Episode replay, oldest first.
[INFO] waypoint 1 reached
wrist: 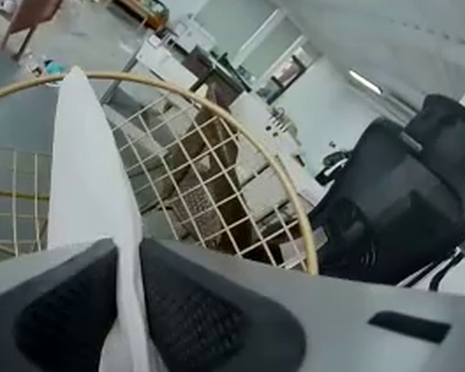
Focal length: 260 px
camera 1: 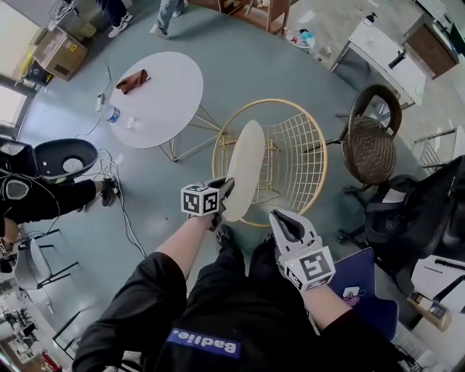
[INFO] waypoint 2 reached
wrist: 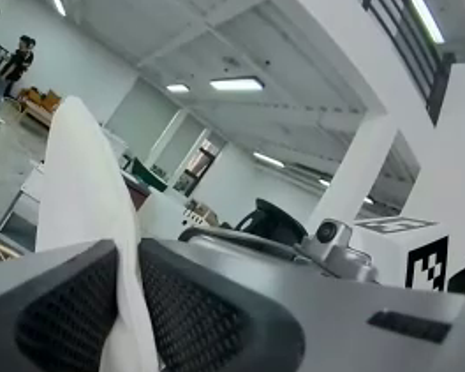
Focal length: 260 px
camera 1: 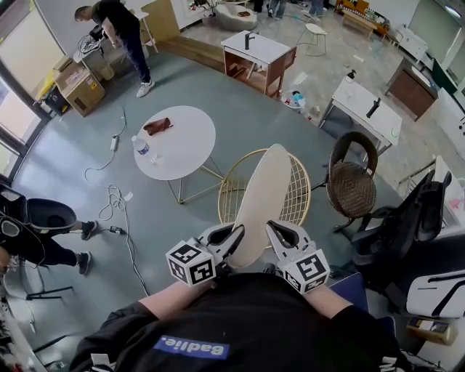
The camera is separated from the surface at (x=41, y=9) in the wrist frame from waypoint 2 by 329.9 centimetres.
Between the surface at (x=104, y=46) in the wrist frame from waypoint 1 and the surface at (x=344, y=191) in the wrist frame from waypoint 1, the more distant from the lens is the surface at (x=104, y=46) in the wrist frame from waypoint 1.
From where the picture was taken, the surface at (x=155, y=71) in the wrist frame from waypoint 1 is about 117.8 centimetres away.
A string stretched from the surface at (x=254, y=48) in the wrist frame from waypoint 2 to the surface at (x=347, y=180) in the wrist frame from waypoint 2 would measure 175.2 centimetres.
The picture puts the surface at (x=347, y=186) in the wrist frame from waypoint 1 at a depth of 99.1 centimetres.
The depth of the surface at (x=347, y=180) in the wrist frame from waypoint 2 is 235.6 centimetres.
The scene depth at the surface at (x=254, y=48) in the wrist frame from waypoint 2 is 294.0 centimetres.
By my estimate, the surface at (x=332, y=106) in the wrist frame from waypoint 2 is 337.0 centimetres from the camera.
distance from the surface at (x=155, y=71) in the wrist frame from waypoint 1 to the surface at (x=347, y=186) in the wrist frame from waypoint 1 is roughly 95.4 centimetres
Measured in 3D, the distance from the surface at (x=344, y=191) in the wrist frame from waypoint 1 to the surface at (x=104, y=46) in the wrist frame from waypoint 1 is 321.0 centimetres.
